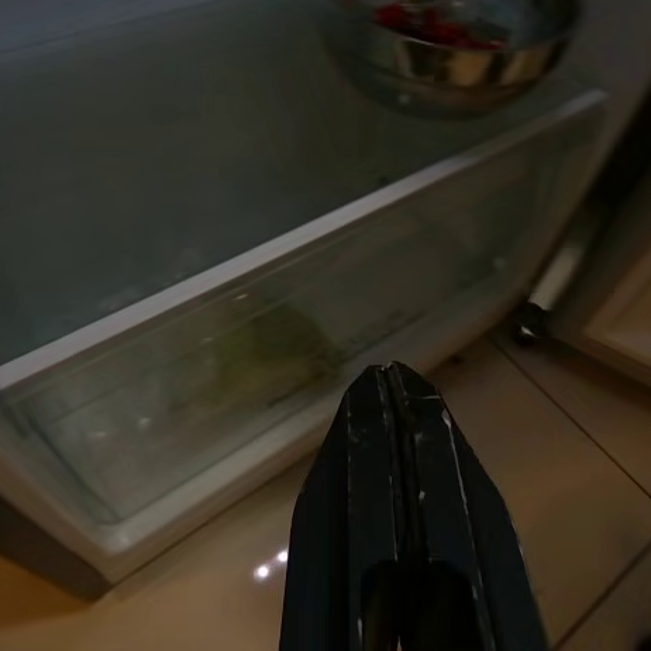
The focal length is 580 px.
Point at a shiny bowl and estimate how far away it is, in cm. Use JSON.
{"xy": [417, 76], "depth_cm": 33.3}
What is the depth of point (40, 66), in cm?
42.6
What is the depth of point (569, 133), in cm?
44.8
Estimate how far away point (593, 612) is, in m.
0.55
